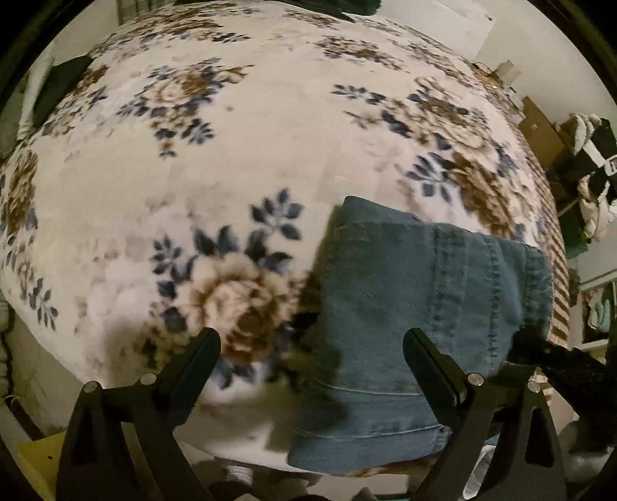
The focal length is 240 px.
Operator: Judging by depth only, is pixel (411, 191) nearer to the viewer than pixel (283, 262)? True or false?
Robot: False
Operator: How far is pixel (224, 160) from the floral blanket at (238, 153)? A rough figure will do.
Robot: 16 mm
Operator: What's the z-distance of the floral blanket at (238, 153) from the camera? A rough figure will do.
Robot: 212 mm
Operator: what depth is pixel (224, 160) at
A rough figure will do.
Robot: 207 mm
Operator: checking depth order, pixel (456, 195) or pixel (214, 409) nearer the camera?
Robot: Pixel (214, 409)
